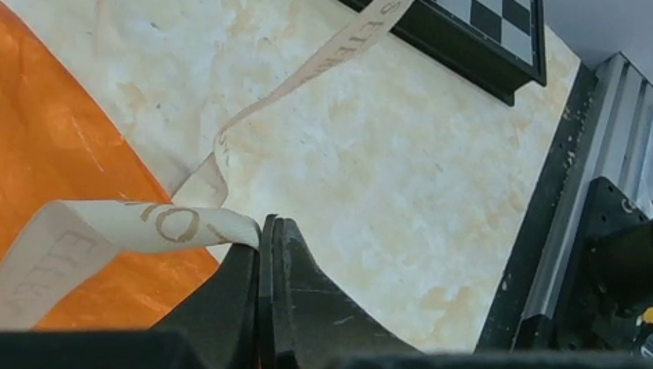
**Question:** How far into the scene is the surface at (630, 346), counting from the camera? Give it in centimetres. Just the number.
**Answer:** 49.0

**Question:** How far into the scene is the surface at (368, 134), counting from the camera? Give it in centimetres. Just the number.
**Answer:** 44.1

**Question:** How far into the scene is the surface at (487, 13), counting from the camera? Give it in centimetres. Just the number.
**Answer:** 52.5

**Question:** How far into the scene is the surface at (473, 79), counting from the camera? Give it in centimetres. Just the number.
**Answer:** 53.5

